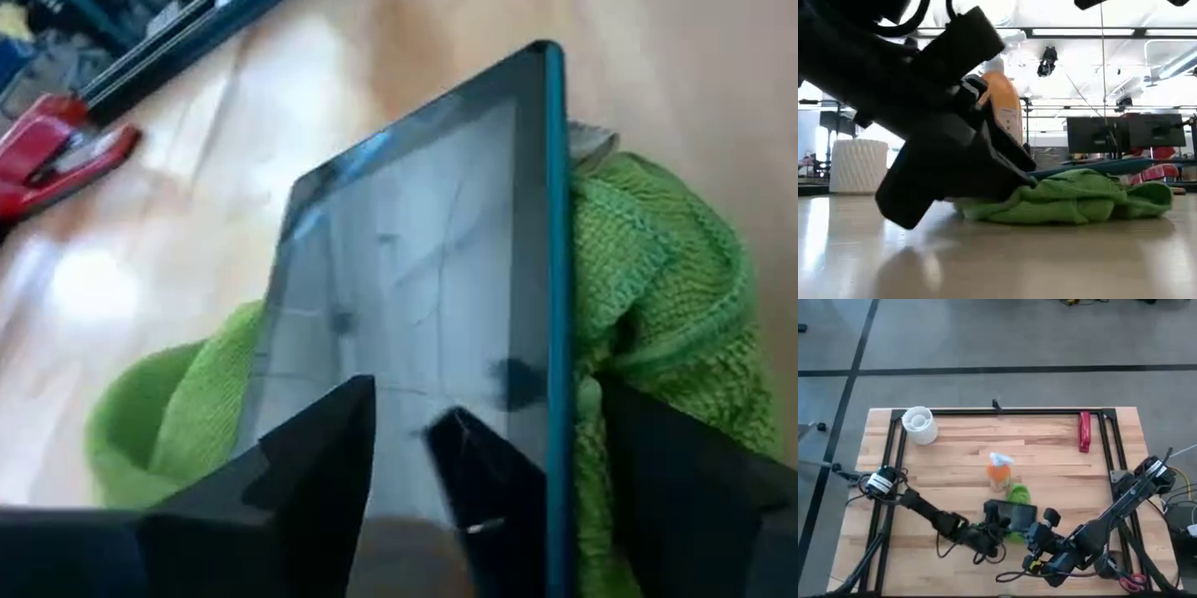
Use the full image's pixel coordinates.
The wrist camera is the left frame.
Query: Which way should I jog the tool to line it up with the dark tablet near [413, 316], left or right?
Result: left
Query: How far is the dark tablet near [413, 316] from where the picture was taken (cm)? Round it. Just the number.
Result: 12
